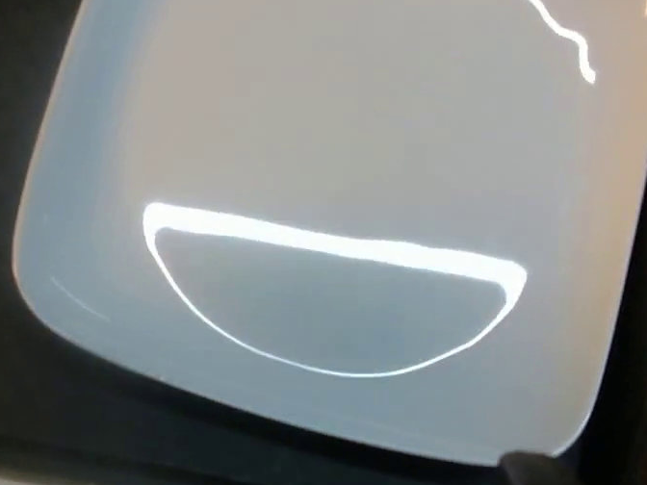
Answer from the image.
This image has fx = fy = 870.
<question>Estimate, in the real 3D scene, the distance from the spot at (x=437, y=305) to the spot at (x=372, y=139). (Unit: mm) A rough figure will do. Reply in plain English.</question>
<answer>76 mm or so.</answer>
<question>Is the spot at (x=410, y=22) or the spot at (x=53, y=289) the nearer one? Reply in plain English.</question>
<answer>Going with the spot at (x=53, y=289).</answer>
<question>the depth at the spot at (x=437, y=305)? (Unit: mm) A rough figure will do. Reply in plain English.</question>
<answer>358 mm from the camera.</answer>
<question>i need the depth for the spot at (x=521, y=294)
(Unit: mm) A rough figure will do. Reply in plain English.</question>
<answer>It's about 361 mm away.</answer>
<question>Quick check: how far is the spot at (x=521, y=294) from the spot at (x=321, y=319)? (Unit: mm) A rough figure will do. Reply in plain English.</question>
<answer>It's about 83 mm.</answer>
<question>Guess how far the spot at (x=372, y=139) is from the lens. (Unit: mm) A rough figure will do. Reply in plain English.</question>
<answer>374 mm.</answer>
<question>Would you say the spot at (x=172, y=337) lies more than 200 mm from where the camera is? Yes or no?</question>
<answer>Yes</answer>
